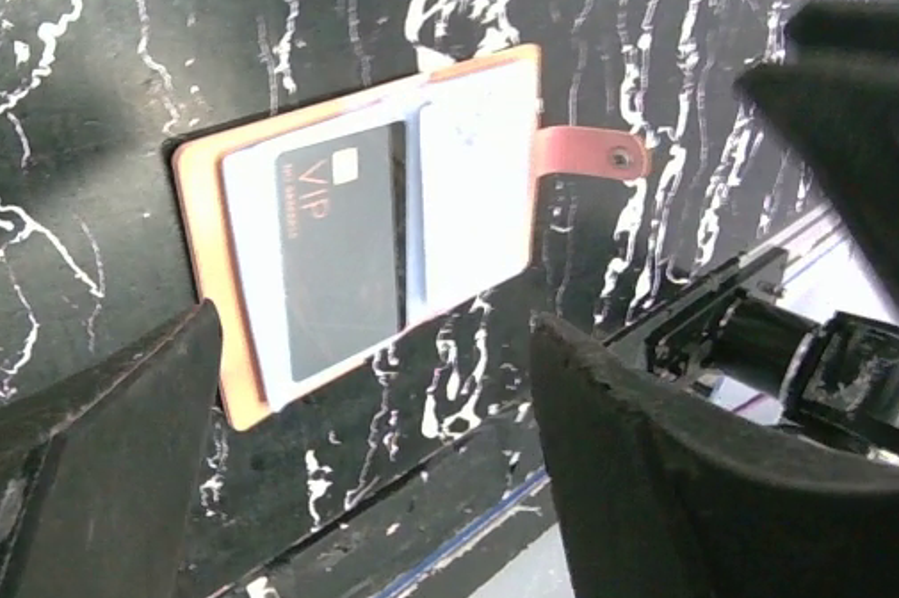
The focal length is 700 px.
Measured from the fingertips, the dark credit card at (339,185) is 8.7 cm away.
